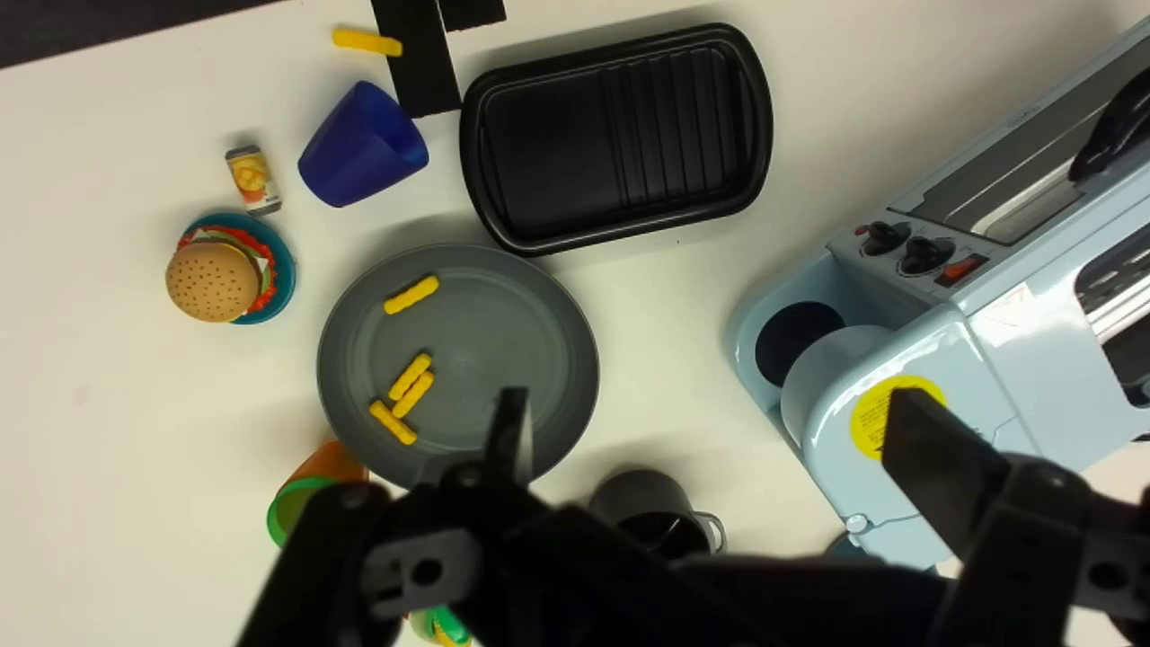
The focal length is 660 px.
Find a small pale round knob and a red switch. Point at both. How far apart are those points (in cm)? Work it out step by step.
Small pale round knob: at (858, 523), depth ≈ 46.8 cm
Red switch: at (960, 270), depth ≈ 43.2 cm
Offset across the image ≈ 18.4 cm
Depth offset = 46.8 − 43.2 = 3.6 cm
Total distance = √(offset across the image² + depth offset²) = √(18.4² + 3.6²) = 18.7 cm
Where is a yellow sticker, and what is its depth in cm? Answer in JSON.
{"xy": [867, 422], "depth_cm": 44.0}
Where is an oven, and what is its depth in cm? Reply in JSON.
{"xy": [1034, 341], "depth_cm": 43.3}
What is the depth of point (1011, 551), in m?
0.089
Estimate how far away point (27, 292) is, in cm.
57.1
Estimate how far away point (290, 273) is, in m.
0.575
